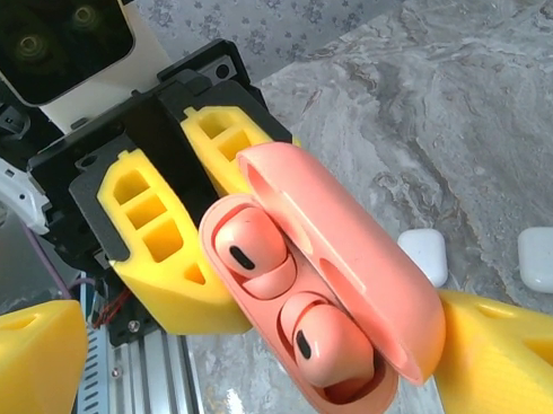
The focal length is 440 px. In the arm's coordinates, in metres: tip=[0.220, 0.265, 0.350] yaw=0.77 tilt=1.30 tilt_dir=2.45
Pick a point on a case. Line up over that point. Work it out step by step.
Case: pixel (349, 262)
Going straight down, the gripper lands at: (262, 327)
Offset right in the picture: about 0.023 m
Offset up in the picture: about 0.002 m
Picture right, in the arm's axes = (cos(yaw), sin(yaw)) = (cos(0.77), sin(0.77)) = (0.718, 0.696)
Picture up, in the arm's axes = (-sin(yaw), cos(yaw)) = (-0.696, 0.718)
Move = offset right * picture right + offset up * picture up = 0.023 * (0.718, 0.696) + 0.002 * (-0.696, 0.718) = (0.015, 0.017) m
Target = tip + move = (0.220, 0.265) + (0.015, 0.017) = (0.235, 0.282) m
Length of the move = sqrt(0.015^2 + 0.017^2) = 0.023 m
Already lined up (within 0.02 m)? 0.023 >= 0.02, so no
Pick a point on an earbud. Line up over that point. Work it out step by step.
Earbud: pixel (333, 352)
Going straight down, the gripper lands at: (262, 327)
Offset right in the picture: about 0.015 m
Offset up in the picture: about -0.009 m
Picture right, in the arm's axes = (cos(yaw), sin(yaw)) = (cos(0.77), sin(0.77)) = (0.718, 0.696)
Picture up, in the arm's axes = (-sin(yaw), cos(yaw)) = (-0.696, 0.718)
Move = offset right * picture right + offset up * picture up = 0.015 * (0.718, 0.696) + (-0.009) * (-0.696, 0.718) = (0.017, 0.004) m
Target = tip + move = (0.220, 0.265) + (0.017, 0.004) = (0.237, 0.269) m
Length of the move = sqrt(0.017^2 + 0.004^2) = 0.017 m
Already lined up (within 0.02 m)? 0.017 < 0.02, so yes
